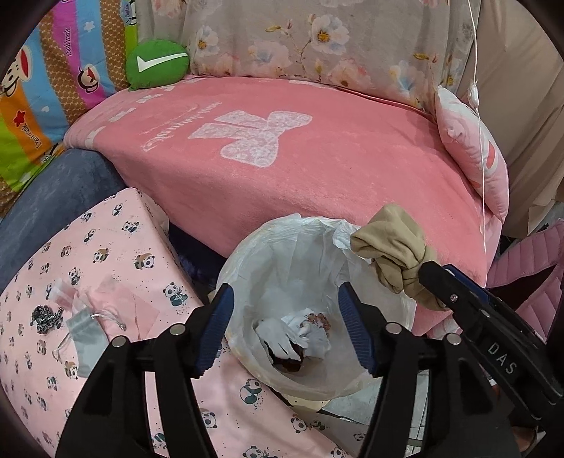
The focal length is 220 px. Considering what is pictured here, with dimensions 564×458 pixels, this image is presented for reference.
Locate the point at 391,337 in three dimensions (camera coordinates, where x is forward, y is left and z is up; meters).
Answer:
(0.069, -0.039, -0.040)

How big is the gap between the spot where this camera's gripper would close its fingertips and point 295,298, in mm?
342

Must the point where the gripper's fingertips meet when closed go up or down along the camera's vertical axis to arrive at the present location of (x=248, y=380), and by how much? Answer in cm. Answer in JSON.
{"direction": "down", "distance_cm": 12.6}

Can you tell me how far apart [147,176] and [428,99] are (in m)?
0.964

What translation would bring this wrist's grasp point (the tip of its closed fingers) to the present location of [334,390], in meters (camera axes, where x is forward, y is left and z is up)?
(0.041, -0.048, -0.127)

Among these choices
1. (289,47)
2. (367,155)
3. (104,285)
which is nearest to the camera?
(104,285)

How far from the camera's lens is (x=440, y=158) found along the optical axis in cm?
44.9

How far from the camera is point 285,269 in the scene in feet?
1.274

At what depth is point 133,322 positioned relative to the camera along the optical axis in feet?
0.681

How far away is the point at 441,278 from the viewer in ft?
0.384

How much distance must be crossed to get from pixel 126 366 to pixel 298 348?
1.284 feet

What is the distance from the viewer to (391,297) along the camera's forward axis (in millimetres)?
275

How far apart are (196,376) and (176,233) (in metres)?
0.558

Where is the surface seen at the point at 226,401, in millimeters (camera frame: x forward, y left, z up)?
(170, 64, -180)

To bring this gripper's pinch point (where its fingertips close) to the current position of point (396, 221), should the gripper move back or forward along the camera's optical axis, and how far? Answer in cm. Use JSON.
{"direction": "forward", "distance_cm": 3.1}

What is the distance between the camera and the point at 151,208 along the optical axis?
1.464 feet

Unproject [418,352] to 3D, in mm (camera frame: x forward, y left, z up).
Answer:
(60, -48, -45)

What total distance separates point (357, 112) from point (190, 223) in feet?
1.835

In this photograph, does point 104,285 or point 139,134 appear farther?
point 139,134

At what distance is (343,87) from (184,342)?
0.935m

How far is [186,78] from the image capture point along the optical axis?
0.823 meters

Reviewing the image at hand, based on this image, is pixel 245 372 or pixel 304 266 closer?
pixel 245 372

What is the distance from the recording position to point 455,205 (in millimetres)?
352

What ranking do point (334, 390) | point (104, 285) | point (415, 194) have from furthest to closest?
point (415, 194) > point (104, 285) > point (334, 390)

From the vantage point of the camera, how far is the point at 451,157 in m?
0.476

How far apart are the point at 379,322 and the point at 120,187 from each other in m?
0.826

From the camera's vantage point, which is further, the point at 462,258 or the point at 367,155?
the point at 367,155
